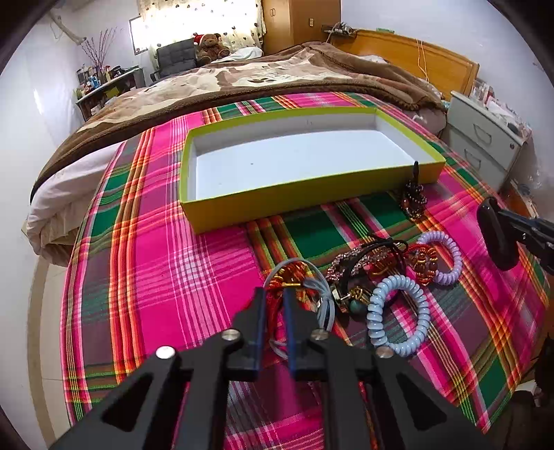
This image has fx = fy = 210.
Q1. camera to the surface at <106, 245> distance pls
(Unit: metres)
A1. 0.164 m

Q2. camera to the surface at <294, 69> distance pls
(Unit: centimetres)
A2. 98.3 cm

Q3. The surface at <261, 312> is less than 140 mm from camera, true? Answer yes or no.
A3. yes

